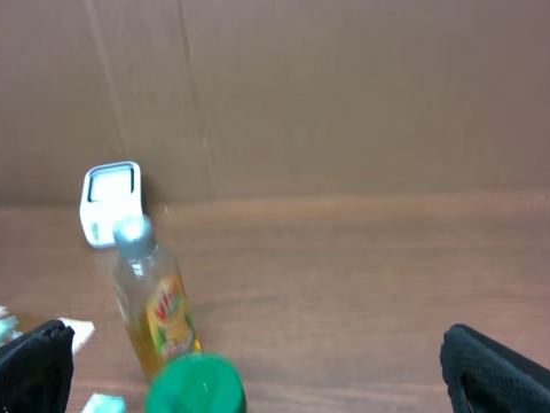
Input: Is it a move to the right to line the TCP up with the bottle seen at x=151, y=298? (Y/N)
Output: N
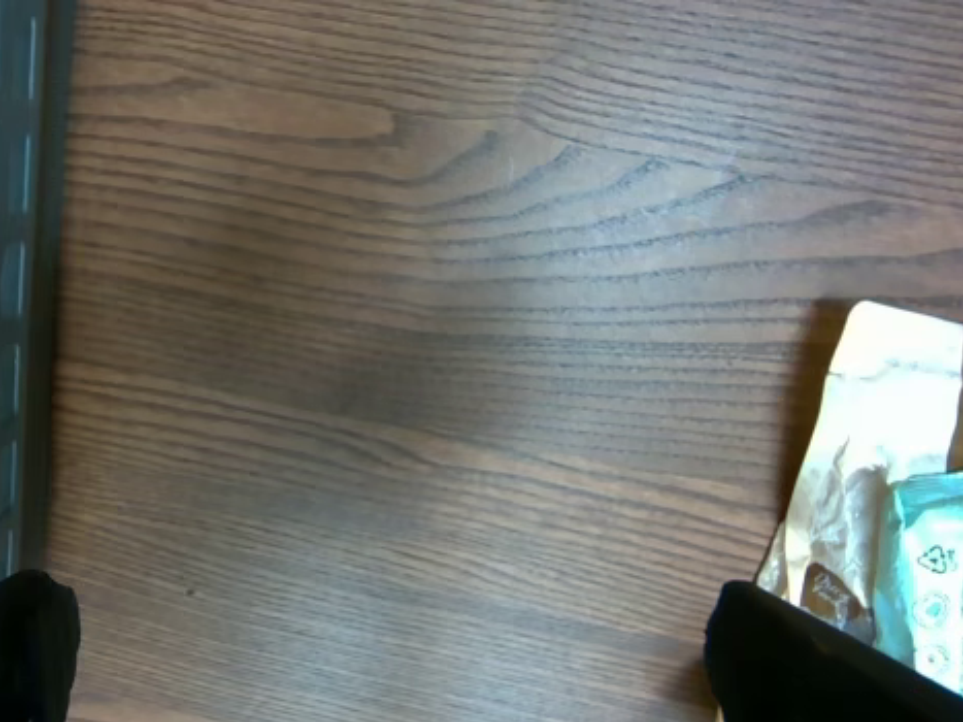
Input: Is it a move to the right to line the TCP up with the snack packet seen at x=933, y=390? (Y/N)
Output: Y
